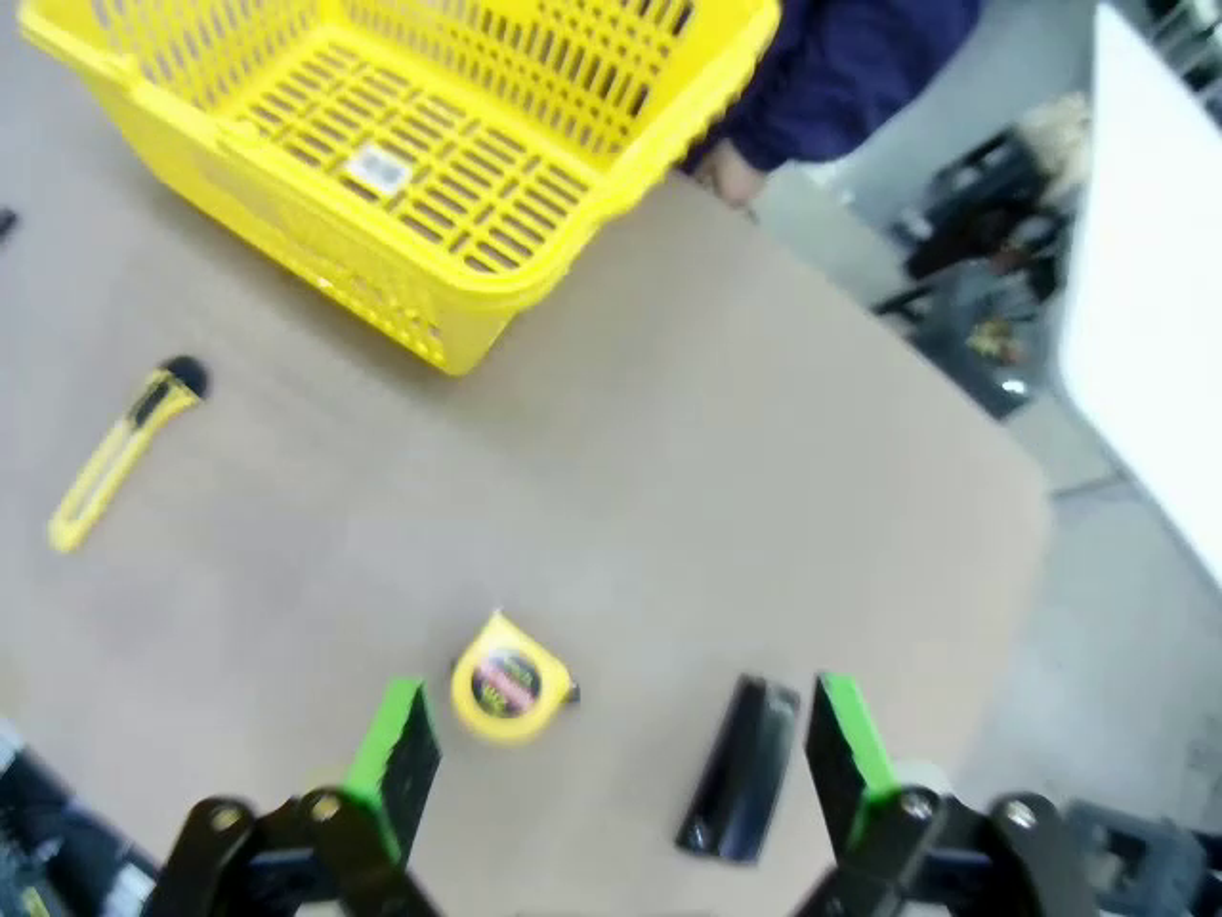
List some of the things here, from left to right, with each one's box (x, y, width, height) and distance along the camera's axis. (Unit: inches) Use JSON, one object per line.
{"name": "yellow plastic basket", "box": [19, 0, 760, 374], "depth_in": 16.9}
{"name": "yellow utility knife", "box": [48, 355, 160, 197], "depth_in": 14.0}
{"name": "yellow tape measure", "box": [451, 611, 128, 132], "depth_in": 14.2}

